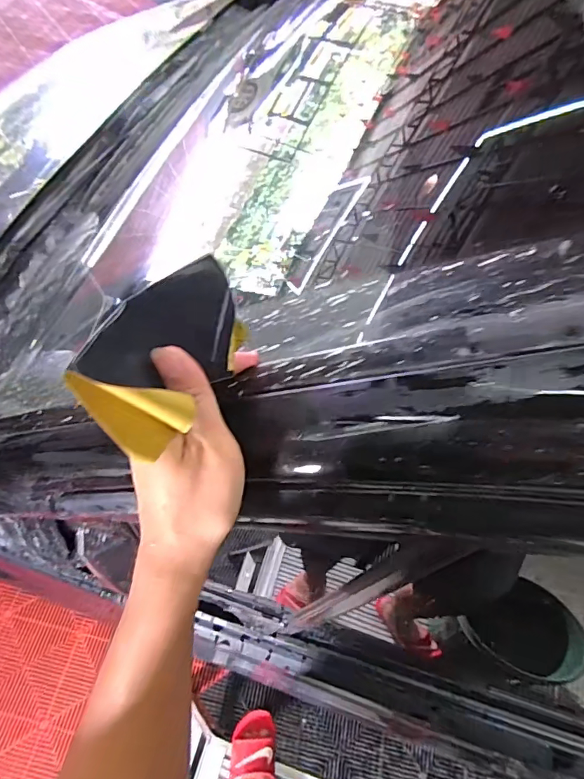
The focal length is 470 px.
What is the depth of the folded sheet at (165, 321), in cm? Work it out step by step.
Opposite edges: (89, 416), (227, 277)
Physical size: about 10.2 cm
Apparent size = sqrt((227 - 89)^2 + (416 - 277)^2) = 196 px
Depth = focal length * physical size / apparent size = 470 * 10.2 / 196 = 24.5 cm
